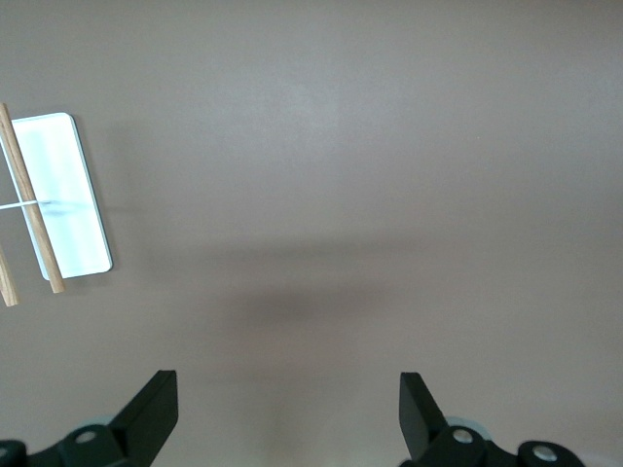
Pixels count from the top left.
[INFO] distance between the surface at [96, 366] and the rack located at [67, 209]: 10.3 inches
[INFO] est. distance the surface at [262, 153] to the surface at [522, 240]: 17.0 inches
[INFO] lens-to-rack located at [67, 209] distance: 22.1 inches
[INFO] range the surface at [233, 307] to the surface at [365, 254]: 9.0 inches
